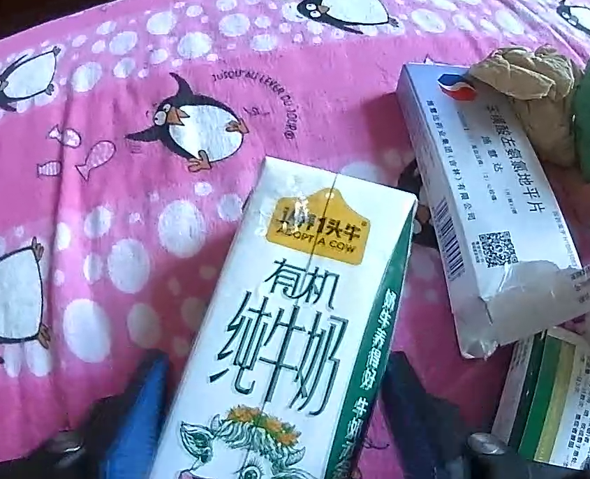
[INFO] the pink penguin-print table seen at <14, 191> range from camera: 16.8 centimeters
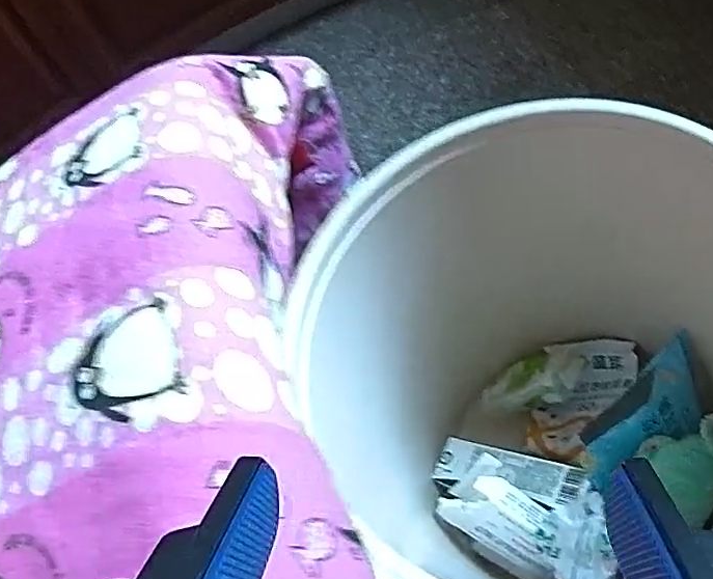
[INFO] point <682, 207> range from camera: 32.7 centimeters
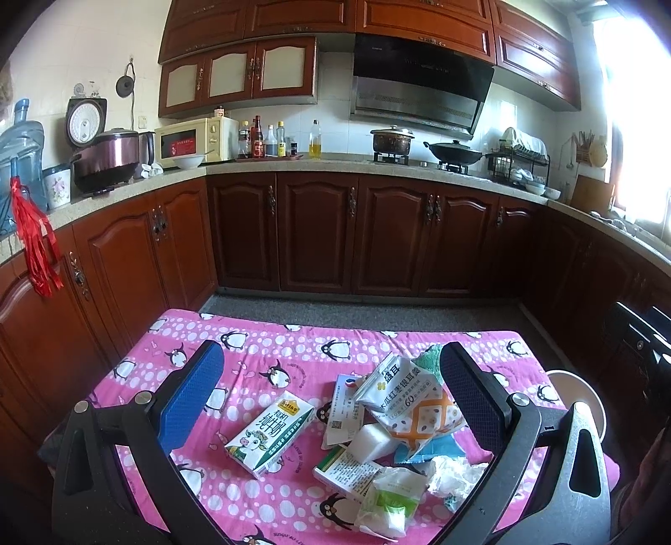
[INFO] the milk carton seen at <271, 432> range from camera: 25.6 centimeters
